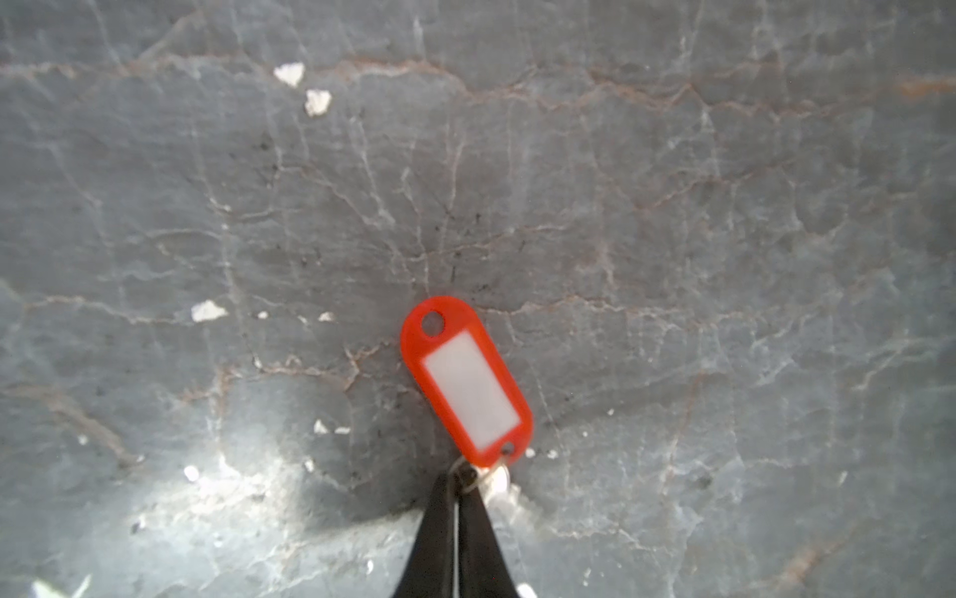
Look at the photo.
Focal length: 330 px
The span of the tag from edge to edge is 2.2 centimeters.
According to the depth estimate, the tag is 9.0 centimeters from the camera.
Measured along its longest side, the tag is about 5.3 centimeters.
